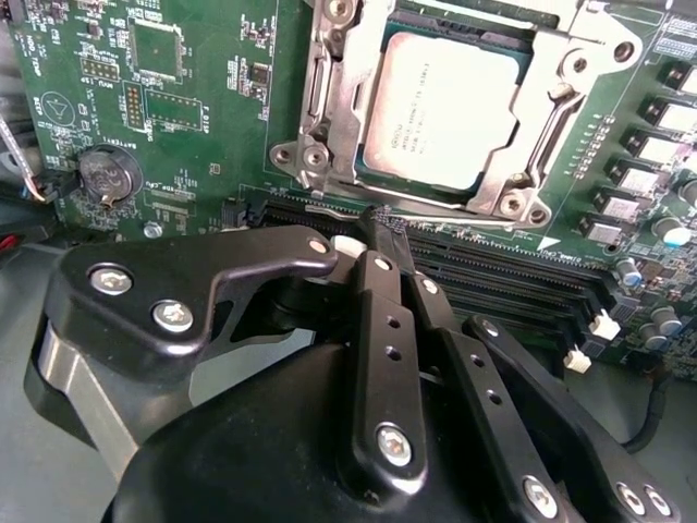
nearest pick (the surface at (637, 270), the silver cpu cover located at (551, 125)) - The silver cpu cover located at (551, 125).
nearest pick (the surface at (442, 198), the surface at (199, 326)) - The surface at (199, 326).
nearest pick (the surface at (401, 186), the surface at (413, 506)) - The surface at (413, 506).
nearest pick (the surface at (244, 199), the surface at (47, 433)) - The surface at (47, 433).
